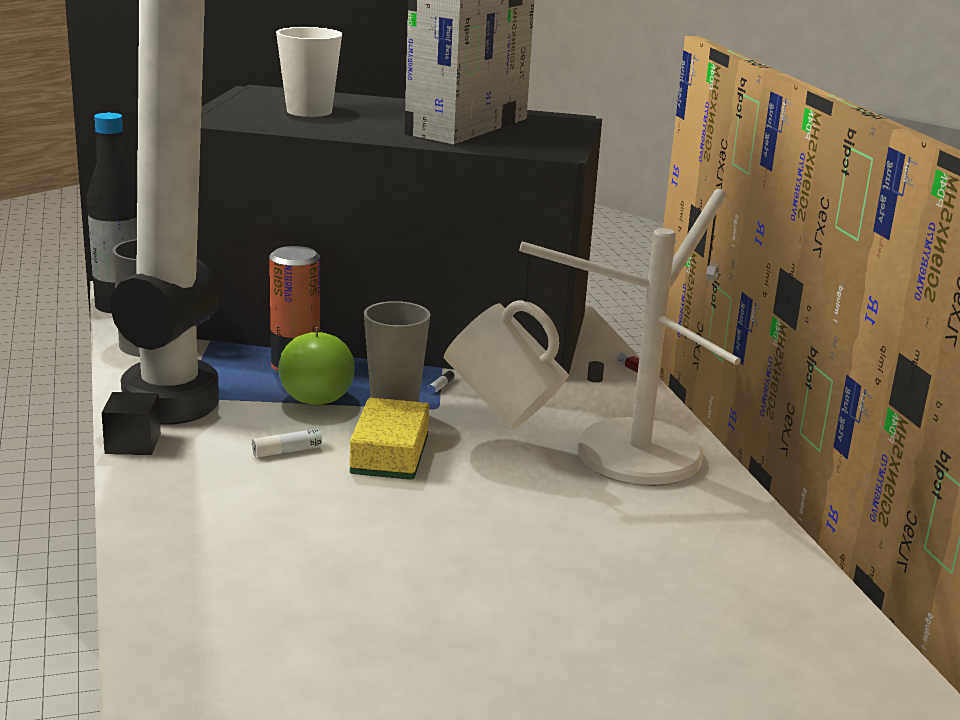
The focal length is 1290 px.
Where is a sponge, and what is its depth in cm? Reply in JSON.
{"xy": [389, 438], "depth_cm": 119.9}
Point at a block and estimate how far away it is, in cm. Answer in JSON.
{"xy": [131, 423], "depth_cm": 120.5}
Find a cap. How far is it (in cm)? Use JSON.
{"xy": [595, 371], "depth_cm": 141.6}
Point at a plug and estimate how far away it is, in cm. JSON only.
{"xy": [629, 361], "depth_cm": 145.6}
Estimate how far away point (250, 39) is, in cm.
189.1
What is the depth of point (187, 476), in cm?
118.7
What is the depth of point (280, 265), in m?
1.341
